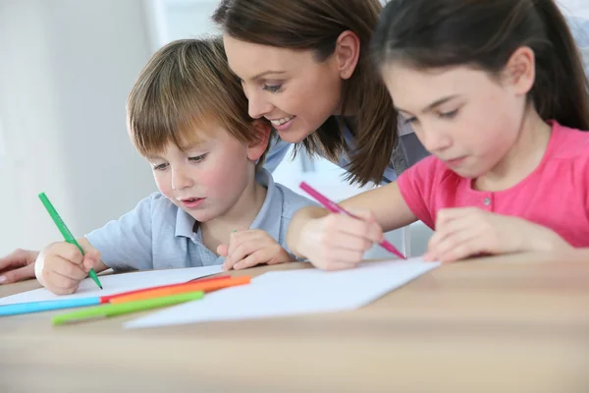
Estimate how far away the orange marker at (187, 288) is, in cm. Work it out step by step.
Edges: (108, 302), (251, 278)
Physical size across the line of sight ≈ 14.1 cm
Size in pixels = √((251 − 108)² + (302 − 278)²) = 145 px
Focal length ≈ 1390 px
Depth = focal length × physical size / size in pixels = 1390 × 14.1 / 145 = 135.2 cm
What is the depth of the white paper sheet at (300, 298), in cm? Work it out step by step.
Edges: (126, 326), (436, 262)
Physical size across the line of sight ≈ 29.2 cm
Size in pixels = √((436 − 126)² + (326 − 262)²) = 317 px
Depth = focal length × physical size / size in pixels = 1390 × 29.2 / 317 = 128.0 cm
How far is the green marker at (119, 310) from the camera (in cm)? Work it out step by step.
Edges: (51, 319), (203, 295)
Physical size across the line of sight ≈ 14.5 cm
Size in pixels = √((203 − 51)² + (319 − 295)²) = 154 px
Depth = focal length × physical size / size in pixels = 1390 × 14.5 / 154 = 130.9 cm
